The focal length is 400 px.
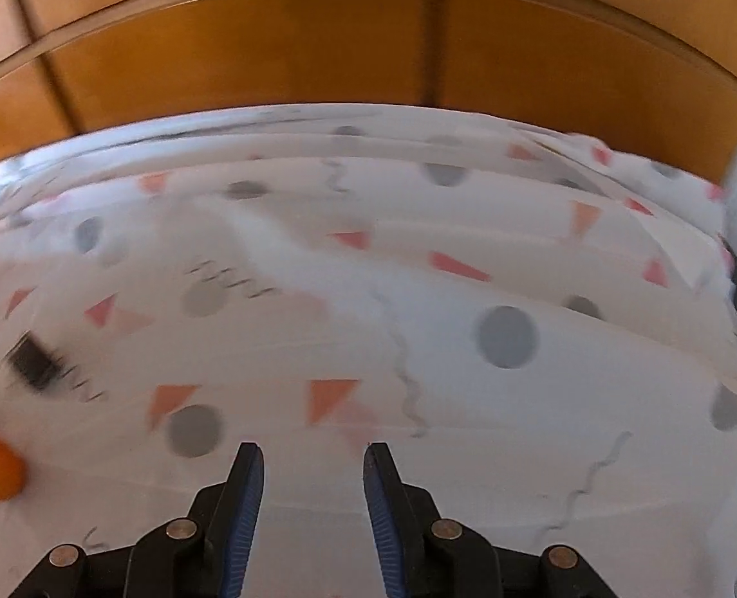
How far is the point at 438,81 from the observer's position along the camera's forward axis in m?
0.316

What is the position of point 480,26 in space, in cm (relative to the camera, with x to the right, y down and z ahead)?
(10.3, -23.3, 27.0)

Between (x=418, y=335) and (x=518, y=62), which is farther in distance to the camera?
(x=518, y=62)

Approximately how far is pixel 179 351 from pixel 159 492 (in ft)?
0.271

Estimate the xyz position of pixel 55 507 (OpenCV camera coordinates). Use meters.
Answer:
(-0.166, 0.109, 0.140)

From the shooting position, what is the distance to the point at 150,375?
19.6cm

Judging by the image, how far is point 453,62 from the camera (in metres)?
0.301

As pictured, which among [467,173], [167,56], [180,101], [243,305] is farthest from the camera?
[180,101]

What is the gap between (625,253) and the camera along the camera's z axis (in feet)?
0.808

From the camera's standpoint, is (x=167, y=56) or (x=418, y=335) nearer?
(x=418, y=335)

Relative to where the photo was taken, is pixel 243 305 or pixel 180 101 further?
pixel 180 101

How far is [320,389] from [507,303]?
102mm

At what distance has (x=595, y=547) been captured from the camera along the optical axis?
0.142 m

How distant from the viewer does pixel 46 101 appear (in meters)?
0.298

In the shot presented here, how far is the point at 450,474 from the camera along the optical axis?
0.167m

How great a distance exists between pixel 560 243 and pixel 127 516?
309 mm

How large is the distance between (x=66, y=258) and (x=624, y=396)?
0.391 metres

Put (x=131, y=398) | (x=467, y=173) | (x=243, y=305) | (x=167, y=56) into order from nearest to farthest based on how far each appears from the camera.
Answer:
(x=131, y=398) < (x=243, y=305) < (x=467, y=173) < (x=167, y=56)

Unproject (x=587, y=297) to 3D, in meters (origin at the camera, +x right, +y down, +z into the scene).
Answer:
(0.146, -0.005, 0.235)

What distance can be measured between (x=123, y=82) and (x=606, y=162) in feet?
1.494

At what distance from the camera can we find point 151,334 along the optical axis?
0.213m

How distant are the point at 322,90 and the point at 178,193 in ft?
0.547

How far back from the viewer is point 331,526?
0.498 feet
